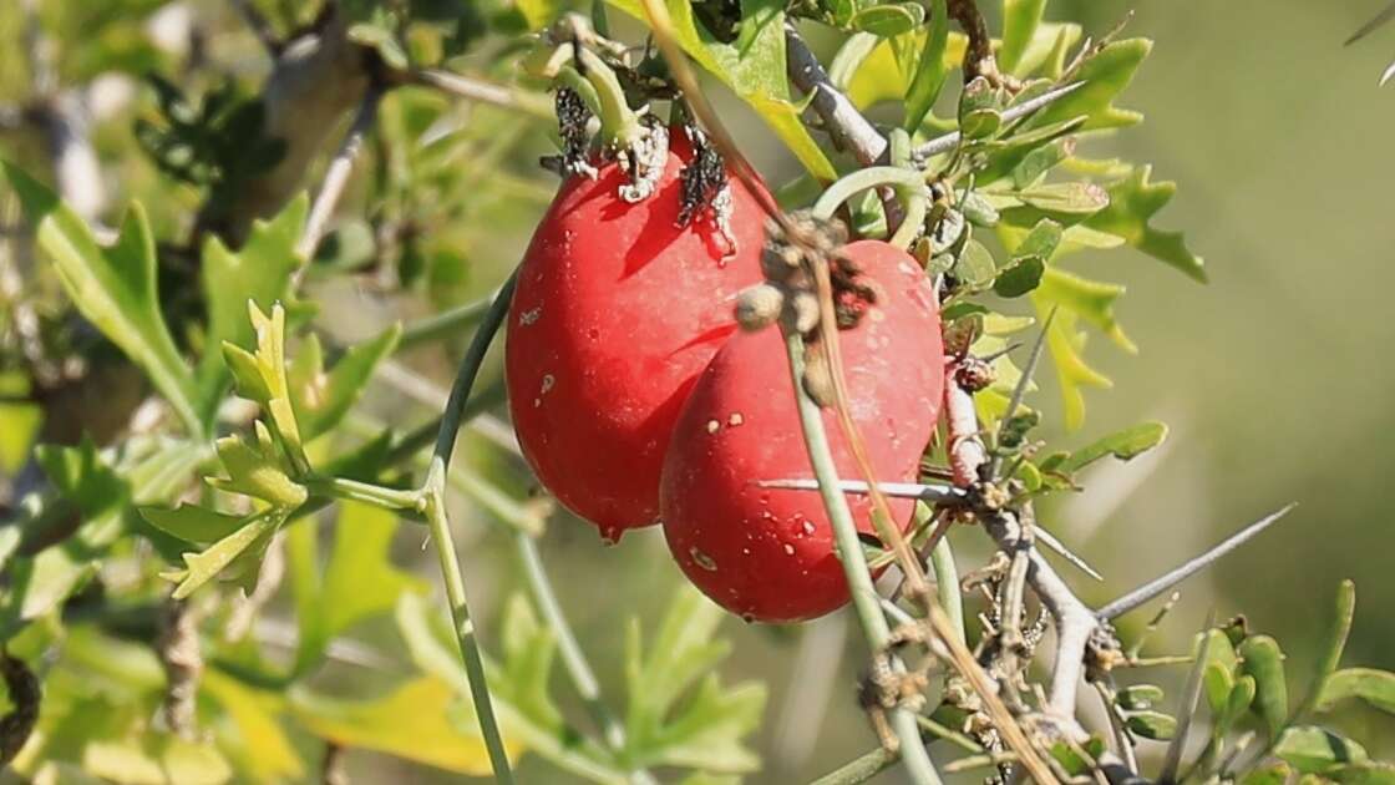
What's the as-the-crow-flies distance from the red fruit @ (619, 333) to the pair of red berries @ (704, 389)?
a. 15 mm
b. 32 mm
a
How far is the pair of red berries @ (704, 389) from where the picture was taken?
a. 218 mm
b. 311 mm
b
Report the point-to-point distance between the point at (729, 426) and the curved stem @ (445, 538).
a. 41 mm
b. 66 mm
a
the red fruit @ (619, 333) or the point at (138, 279) nearer to camera
a. the point at (138, 279)
b. the red fruit @ (619, 333)
b
Depth estimate for the point at (729, 426), please.
a. 598 mm
b. 156 mm
c. 1172 mm
d. 305 mm
d
